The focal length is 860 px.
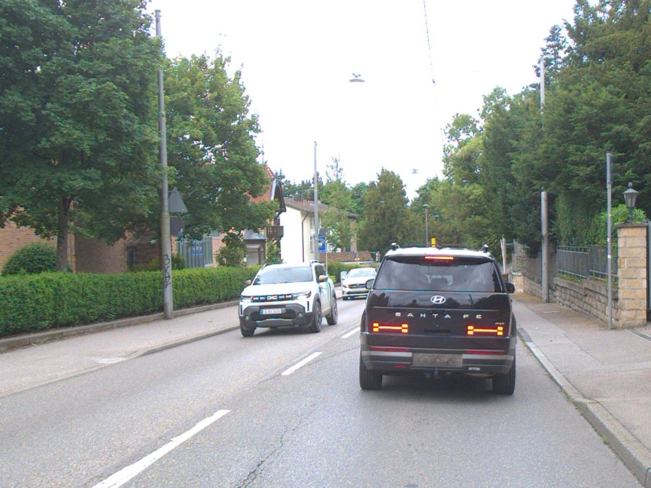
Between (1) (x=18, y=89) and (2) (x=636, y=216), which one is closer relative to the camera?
(2) (x=636, y=216)

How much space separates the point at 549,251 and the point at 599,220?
1050 centimetres

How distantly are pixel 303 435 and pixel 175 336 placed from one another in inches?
504

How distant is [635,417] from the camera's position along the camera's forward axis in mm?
7923

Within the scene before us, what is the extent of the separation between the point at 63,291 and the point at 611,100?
13.5 meters

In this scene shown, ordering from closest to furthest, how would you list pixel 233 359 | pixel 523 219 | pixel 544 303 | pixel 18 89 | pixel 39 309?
pixel 233 359 → pixel 39 309 → pixel 18 89 → pixel 544 303 → pixel 523 219

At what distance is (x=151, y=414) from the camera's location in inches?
353

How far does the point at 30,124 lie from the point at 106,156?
2.03m

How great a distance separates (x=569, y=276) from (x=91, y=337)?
580 inches

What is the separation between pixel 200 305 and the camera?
104 ft

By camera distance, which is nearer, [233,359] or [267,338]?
[233,359]

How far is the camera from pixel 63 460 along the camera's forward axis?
22.9 feet

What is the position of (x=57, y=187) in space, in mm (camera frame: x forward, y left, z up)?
(22198, 6757, 1354)

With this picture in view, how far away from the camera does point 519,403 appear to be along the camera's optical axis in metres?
9.75

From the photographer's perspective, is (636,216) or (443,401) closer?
(443,401)

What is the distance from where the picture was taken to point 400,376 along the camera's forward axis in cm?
1000

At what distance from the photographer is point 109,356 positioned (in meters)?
16.1

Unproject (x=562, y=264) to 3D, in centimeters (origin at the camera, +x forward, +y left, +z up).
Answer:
(2847, -799, -67)

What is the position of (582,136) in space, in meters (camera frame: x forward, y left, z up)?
(20.12, -6.09, 2.42)

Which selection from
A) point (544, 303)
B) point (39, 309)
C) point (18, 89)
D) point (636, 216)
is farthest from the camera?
point (544, 303)

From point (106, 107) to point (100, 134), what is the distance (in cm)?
69

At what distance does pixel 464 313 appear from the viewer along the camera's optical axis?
938cm

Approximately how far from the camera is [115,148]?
76.8 feet
